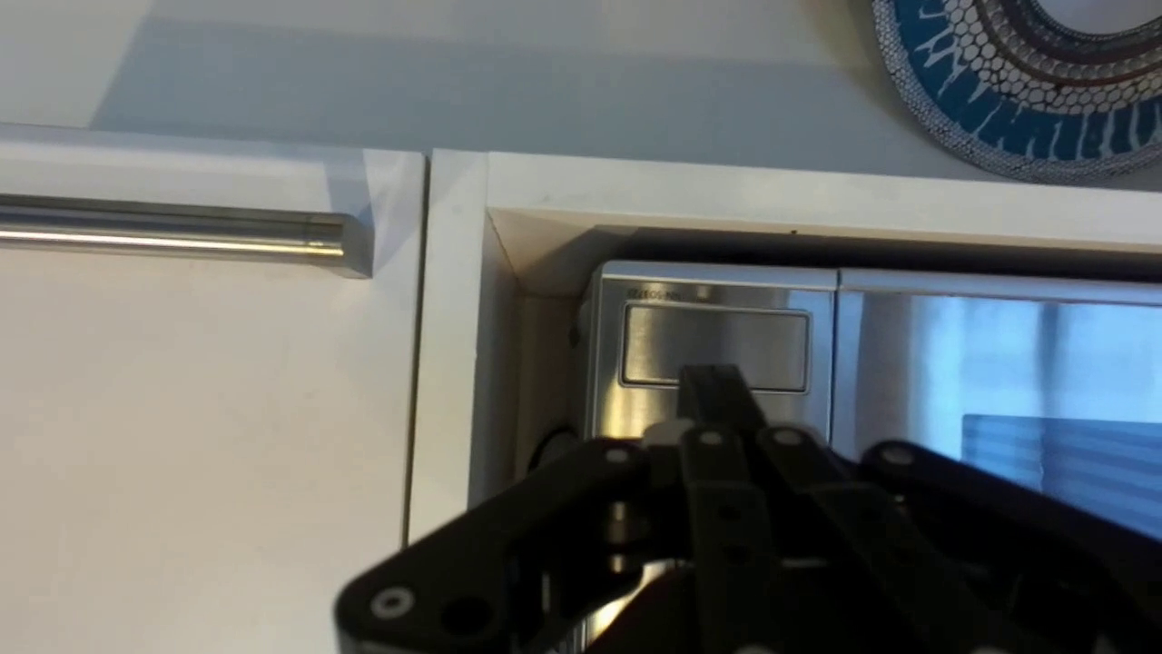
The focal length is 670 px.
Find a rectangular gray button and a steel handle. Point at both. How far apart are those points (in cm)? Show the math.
Rectangular gray button: at (684, 346), depth ≈ 23.9 cm
Steel handle: at (183, 238), depth ≈ 20.0 cm
Gap across the image ≈ 16.0 cm
Depth gap = 23.9 - 20.0 = 3.9 cm
Distance = √(gap across the image² + depth gap²) = √(16.0² + 3.9²) = 16.5 cm
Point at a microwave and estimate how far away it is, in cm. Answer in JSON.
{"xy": [981, 383], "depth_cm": 24.0}
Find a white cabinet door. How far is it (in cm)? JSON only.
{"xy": [201, 401], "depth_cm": 22.2}
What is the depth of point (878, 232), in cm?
23.7
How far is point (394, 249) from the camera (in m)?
0.229
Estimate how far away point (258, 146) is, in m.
0.231
